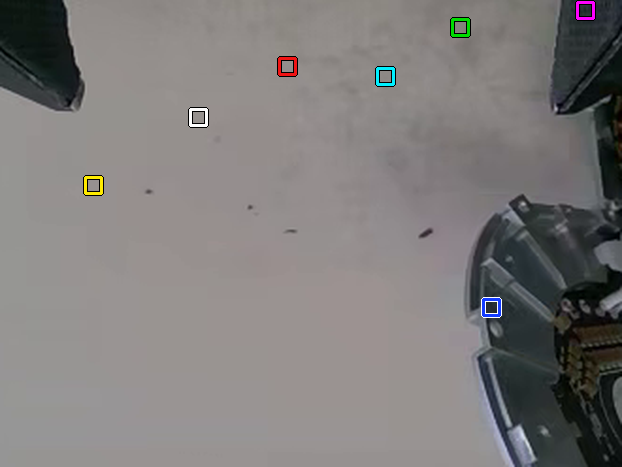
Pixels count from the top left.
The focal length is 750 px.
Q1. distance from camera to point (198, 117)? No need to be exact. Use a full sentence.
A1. The estimated depth of point (198, 117) from the camera is 181 mm.

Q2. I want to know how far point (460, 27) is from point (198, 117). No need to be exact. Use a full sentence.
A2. The distance from point (460, 27) to point (198, 117) is 67 mm.

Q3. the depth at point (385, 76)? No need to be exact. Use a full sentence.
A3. Relative to the camera, point (385, 76) sits at a depth of 165 mm.

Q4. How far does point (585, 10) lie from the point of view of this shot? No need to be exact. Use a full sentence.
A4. The distance from the camera to point (585, 10) is 81 mm.

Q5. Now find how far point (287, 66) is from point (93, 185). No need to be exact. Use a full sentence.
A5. Taking depth into account, point (93, 185) and point (287, 66) are 68 mm apart.

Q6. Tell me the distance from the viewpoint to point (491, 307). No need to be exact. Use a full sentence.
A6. The z-distance from the camera to point (491, 307) is 117 mm.

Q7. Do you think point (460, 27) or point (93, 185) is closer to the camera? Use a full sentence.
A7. Point (460, 27) and point (93, 185) differ in depth, and the closer of them is point (460, 27).

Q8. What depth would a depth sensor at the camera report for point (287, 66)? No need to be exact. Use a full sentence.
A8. From the lens, point (287, 66) is about 166 mm away.

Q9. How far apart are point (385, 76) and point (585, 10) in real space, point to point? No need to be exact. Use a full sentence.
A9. The 3D distance between point (385, 76) and point (585, 10) comes to 86 mm.

